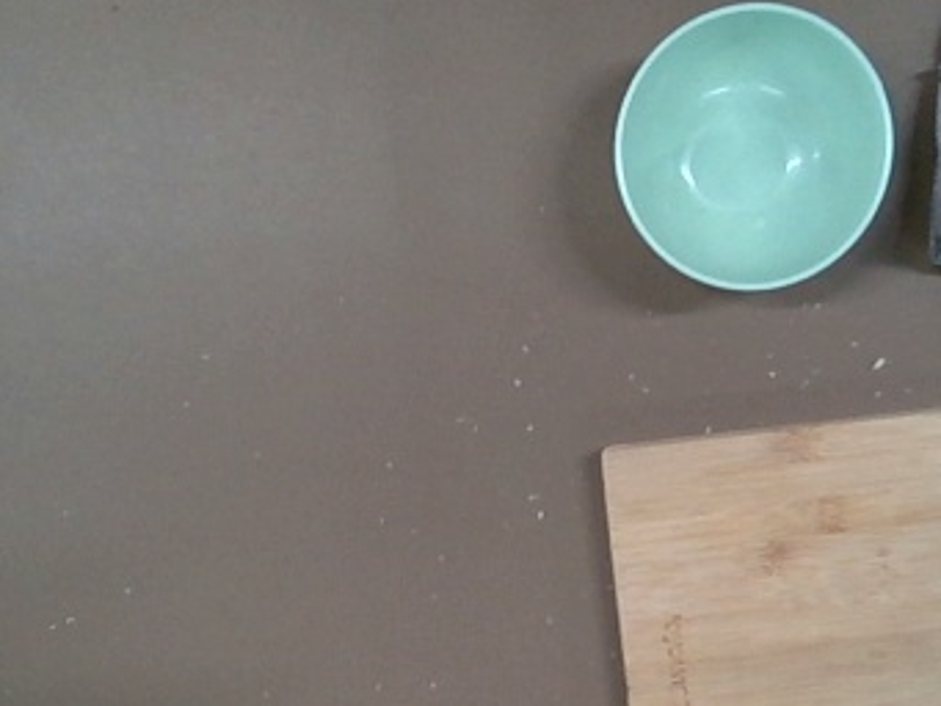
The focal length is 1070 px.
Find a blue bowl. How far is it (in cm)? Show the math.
Position in the image: (754, 122)
Endpoints: (754, 4), (754, 288)
Apparent size = 288 - 4 = 284 px
True size ≈ 12.0 cm
Distance from the camera = focal length * true size / apparent size = 1070 * 12.0 / 284 = 45.2 cm
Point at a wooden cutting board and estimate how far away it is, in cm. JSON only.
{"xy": [848, 597], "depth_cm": 53.7}
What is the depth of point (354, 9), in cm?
50.7
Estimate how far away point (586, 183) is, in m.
0.519
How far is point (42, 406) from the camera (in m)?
0.547
